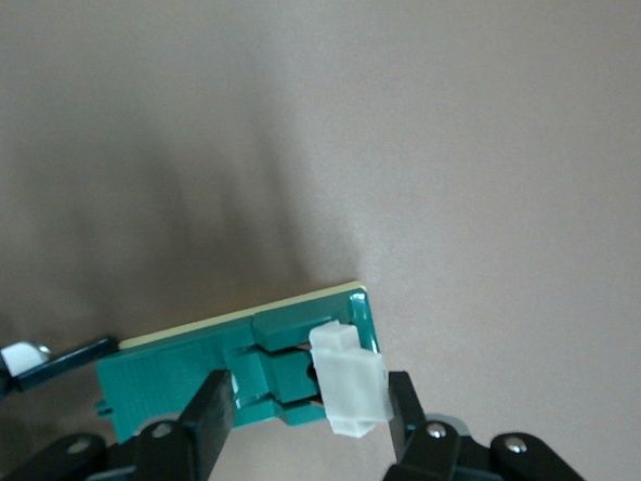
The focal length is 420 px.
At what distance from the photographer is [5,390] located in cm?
16.5

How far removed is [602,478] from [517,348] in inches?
3.73

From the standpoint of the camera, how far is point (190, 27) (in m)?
0.199

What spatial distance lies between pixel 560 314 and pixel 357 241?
0.119 m

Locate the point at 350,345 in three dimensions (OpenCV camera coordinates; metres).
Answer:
(0.011, 0.038, 0.153)

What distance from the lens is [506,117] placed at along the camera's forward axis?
21.4cm

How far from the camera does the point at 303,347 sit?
0.544ft

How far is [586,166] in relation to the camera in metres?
0.218

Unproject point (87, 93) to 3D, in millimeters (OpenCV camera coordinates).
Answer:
(-108, -68, 197)

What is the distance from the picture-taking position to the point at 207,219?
8.04 inches

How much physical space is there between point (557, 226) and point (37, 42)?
0.884ft

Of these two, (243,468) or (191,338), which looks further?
(243,468)

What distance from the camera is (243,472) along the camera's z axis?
213 millimetres

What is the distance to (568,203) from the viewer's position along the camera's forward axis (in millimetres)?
219

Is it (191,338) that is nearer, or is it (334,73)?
(191,338)

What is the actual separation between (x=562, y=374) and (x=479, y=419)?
5.3 centimetres

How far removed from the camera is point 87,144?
19.8 cm

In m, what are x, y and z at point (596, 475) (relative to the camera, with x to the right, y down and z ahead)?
(0.156, 0.133, 0.229)

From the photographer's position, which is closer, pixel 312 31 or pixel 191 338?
pixel 191 338

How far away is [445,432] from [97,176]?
0.183 meters

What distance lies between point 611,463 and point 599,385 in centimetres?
4.7
